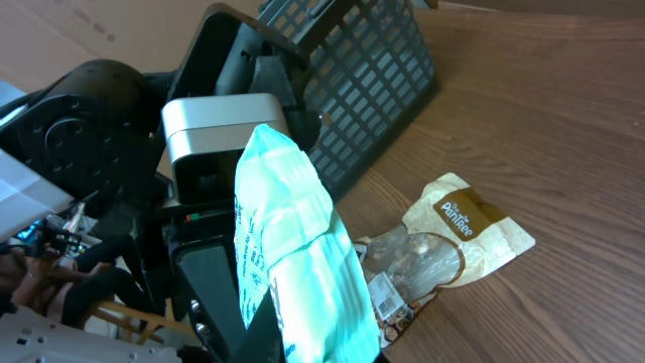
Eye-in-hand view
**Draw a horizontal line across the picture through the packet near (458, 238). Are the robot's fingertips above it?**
No

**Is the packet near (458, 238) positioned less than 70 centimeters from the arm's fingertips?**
Yes

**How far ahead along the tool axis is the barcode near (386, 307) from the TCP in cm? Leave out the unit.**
23.7

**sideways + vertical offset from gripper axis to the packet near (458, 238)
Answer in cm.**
right by 17.2, down by 16.6

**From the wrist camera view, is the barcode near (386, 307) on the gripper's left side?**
No

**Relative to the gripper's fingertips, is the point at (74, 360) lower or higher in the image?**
Lower

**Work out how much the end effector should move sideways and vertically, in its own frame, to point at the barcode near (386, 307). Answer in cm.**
right by 8.2, down by 24.5

